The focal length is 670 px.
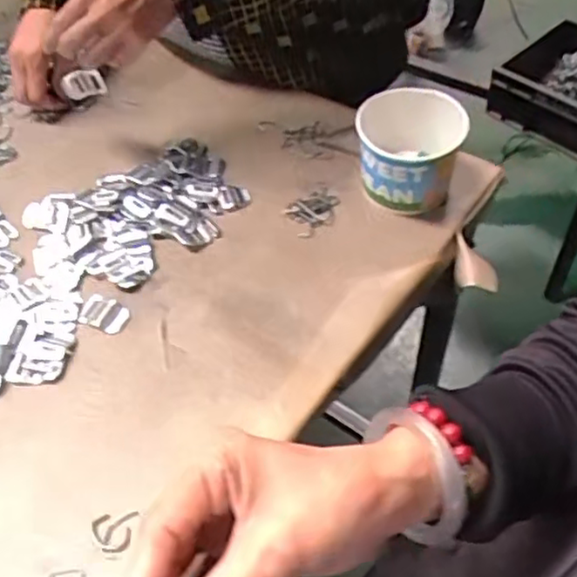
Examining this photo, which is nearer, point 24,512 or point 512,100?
point 24,512

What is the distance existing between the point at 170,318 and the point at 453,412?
0.288m

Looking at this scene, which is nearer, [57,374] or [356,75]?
[57,374]

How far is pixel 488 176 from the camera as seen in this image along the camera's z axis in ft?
2.043

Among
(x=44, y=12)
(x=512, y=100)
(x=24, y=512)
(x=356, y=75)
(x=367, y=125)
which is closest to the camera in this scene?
(x=24, y=512)

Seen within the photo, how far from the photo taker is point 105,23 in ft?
1.782

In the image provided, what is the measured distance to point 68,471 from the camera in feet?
1.559

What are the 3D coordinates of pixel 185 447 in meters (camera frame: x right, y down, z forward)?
(-0.074, 0.113, 0.479)

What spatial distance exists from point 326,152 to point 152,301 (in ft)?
0.771

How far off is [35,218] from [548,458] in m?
0.488

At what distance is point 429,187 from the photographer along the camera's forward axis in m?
0.571

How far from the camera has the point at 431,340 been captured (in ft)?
2.906

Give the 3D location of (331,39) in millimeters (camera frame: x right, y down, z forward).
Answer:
(45, -259, 692)

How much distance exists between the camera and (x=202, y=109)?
0.710 meters

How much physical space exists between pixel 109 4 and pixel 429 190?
12.31 inches

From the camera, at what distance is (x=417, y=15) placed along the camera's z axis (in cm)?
84.9

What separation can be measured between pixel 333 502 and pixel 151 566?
74 millimetres

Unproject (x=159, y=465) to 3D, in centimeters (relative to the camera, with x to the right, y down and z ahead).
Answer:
(-9.0, 12.4, 47.2)

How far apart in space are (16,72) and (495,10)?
6.399 feet

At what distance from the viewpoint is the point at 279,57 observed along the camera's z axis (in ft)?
2.289

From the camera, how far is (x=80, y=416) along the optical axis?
50.1 centimetres

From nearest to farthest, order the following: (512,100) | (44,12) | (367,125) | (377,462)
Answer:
(377,462)
(367,125)
(44,12)
(512,100)
